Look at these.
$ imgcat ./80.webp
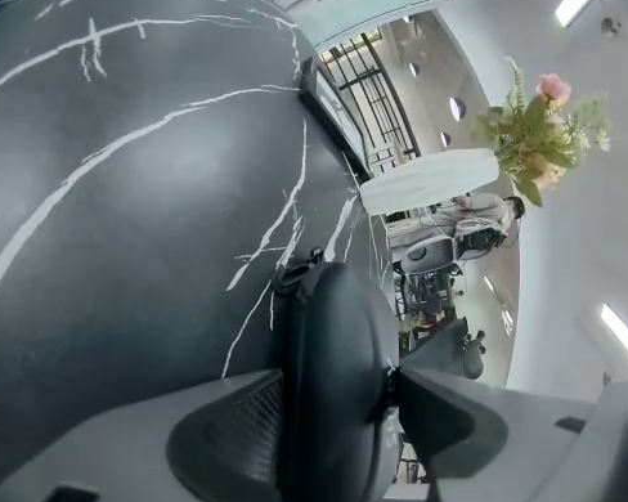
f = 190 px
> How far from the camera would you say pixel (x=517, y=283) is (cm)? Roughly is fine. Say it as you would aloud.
Two hundred four centimetres
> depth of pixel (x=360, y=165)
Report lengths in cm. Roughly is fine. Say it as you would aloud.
Thirty-two centimetres
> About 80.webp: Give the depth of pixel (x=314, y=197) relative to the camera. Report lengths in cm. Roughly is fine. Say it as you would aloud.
Eighteen centimetres
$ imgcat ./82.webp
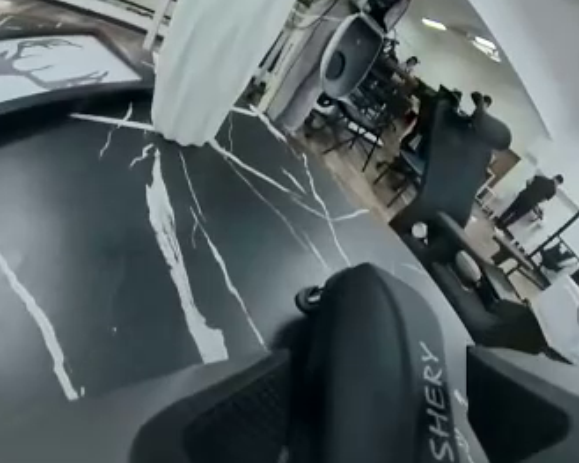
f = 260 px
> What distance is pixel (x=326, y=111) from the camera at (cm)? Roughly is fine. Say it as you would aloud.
Two hundred forty-five centimetres
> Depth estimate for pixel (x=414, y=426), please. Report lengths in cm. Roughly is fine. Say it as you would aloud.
Seven centimetres
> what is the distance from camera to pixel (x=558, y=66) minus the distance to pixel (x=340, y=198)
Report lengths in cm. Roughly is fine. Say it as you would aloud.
One hundred eighty-four centimetres
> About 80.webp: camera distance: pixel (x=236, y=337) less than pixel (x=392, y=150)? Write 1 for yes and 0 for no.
1
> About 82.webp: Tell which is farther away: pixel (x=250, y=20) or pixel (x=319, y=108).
Pixel (x=319, y=108)
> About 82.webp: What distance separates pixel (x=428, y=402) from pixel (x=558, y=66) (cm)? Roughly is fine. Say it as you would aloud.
Four hundred eighty-nine centimetres
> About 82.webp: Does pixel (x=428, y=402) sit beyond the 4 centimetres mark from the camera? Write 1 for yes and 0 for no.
1
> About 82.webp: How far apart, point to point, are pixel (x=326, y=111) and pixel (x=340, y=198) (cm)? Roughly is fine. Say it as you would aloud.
Two hundred forty-seven centimetres
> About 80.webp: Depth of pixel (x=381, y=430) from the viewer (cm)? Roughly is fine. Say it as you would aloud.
Eight centimetres
